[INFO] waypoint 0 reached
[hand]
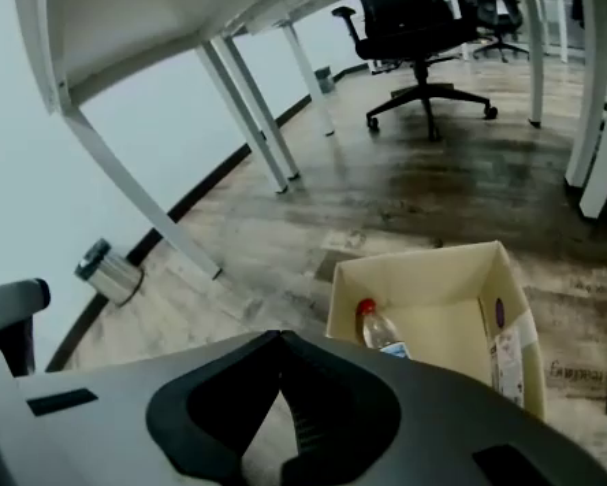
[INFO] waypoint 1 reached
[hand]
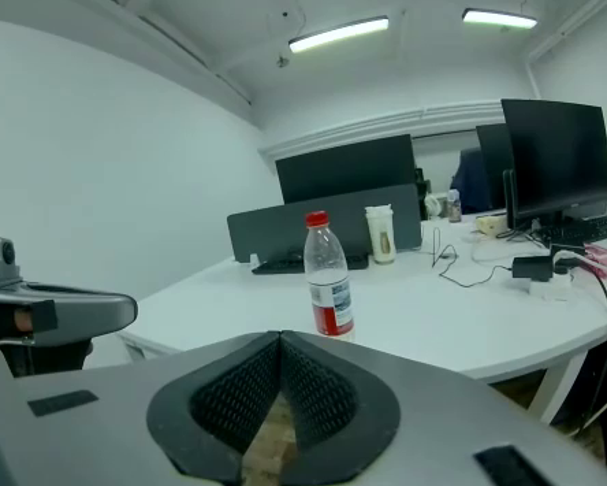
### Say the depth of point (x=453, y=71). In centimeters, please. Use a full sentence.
The camera depth at point (x=453, y=71) is 237.2 centimetres.

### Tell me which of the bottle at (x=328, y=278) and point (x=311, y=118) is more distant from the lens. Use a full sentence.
Comparing point (x=311, y=118) and the bottle at (x=328, y=278), the more distant object is point (x=311, y=118).

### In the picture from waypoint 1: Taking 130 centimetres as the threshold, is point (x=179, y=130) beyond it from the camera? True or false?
true

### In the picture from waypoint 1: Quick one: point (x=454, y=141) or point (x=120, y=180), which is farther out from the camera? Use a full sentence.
Comparing point (x=454, y=141) and point (x=120, y=180), the more distant object is point (x=454, y=141).

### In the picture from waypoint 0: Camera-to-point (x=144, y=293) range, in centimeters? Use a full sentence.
The z-distance from the camera to point (x=144, y=293) is 83.0 centimetres.

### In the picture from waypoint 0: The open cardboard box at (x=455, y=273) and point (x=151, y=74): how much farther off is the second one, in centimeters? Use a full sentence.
Point (x=151, y=74) is farther from the camera than the open cardboard box at (x=455, y=273) by 51.9 centimetres.

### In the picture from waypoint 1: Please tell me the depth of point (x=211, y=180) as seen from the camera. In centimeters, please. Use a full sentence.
Point (x=211, y=180) has a depth from the camera of 205.1 centimetres.

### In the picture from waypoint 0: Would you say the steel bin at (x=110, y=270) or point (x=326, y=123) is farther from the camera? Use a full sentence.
Of the steel bin at (x=110, y=270) and point (x=326, y=123), the more remote from the camera is point (x=326, y=123).

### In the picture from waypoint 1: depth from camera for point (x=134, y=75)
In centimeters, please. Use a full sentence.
The estimated depth of point (x=134, y=75) from the camera is 111.6 centimetres.

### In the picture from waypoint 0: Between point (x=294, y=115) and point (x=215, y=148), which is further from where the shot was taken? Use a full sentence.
Of point (x=215, y=148) and point (x=294, y=115), the one farther from the camera is point (x=294, y=115).

